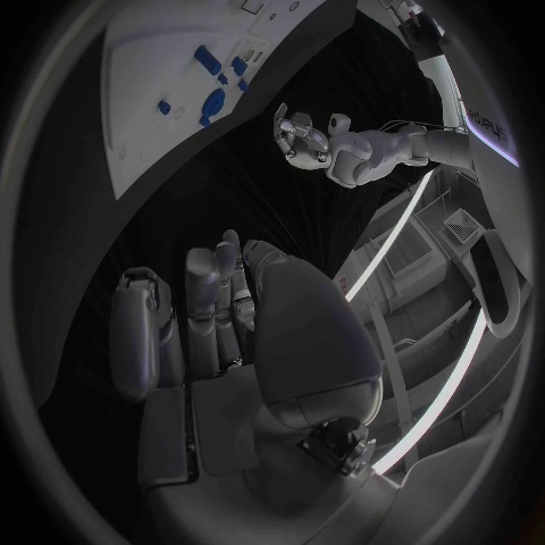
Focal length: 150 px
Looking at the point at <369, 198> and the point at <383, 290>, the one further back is the point at <383, 290>.
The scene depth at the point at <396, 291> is 66.6 inches.
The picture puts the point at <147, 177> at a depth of 9.2 inches.
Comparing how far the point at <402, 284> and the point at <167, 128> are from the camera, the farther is the point at <402, 284>.
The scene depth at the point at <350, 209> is 41.0 inches.
